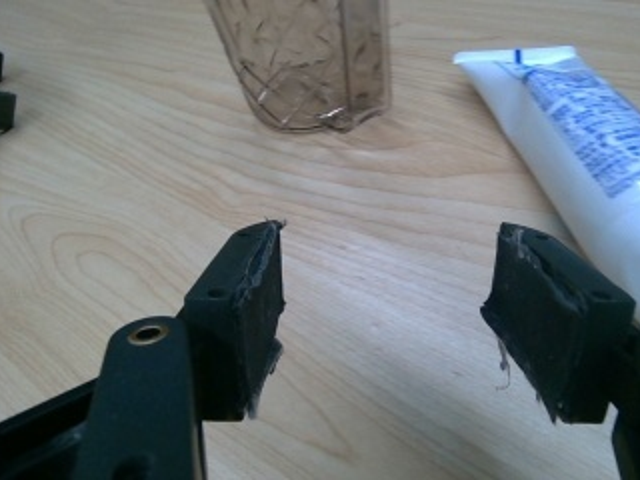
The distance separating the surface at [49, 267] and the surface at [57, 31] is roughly 280mm.
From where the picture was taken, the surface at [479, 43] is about 242mm away.
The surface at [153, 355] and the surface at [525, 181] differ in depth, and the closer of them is the surface at [153, 355].
